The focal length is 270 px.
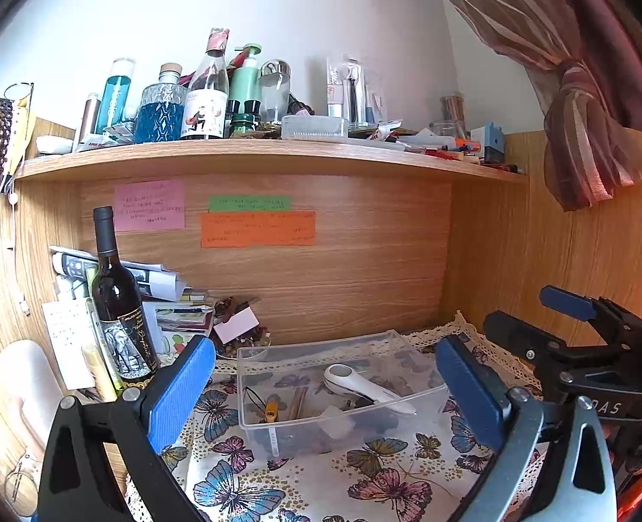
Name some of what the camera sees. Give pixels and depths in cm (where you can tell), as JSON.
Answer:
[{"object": "clear plastic bin", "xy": [339, 420]}, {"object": "butterfly cloth", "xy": [370, 481], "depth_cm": 21.7}]

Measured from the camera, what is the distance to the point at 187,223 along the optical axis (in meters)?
0.42

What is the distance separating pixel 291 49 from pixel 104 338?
1.905ft

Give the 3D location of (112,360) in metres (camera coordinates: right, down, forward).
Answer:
(-0.276, 0.131, 0.256)

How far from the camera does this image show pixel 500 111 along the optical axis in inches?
15.86

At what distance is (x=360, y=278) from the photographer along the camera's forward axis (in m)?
0.54

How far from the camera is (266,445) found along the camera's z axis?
0.761 feet

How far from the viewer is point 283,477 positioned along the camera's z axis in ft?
0.72

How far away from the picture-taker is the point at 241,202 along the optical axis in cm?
44.0

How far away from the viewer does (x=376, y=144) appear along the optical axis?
0.873ft

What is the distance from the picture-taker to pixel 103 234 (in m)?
0.24

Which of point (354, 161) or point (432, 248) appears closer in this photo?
point (354, 161)

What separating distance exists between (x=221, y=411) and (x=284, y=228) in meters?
0.32

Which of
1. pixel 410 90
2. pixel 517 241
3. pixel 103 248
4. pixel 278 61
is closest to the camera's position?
pixel 103 248

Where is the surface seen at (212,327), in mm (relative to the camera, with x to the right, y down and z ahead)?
(-180, 110, 408)

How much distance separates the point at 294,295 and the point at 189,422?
29.9 centimetres

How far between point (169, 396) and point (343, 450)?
0.28 meters

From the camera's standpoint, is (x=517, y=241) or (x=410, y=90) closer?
(x=517, y=241)
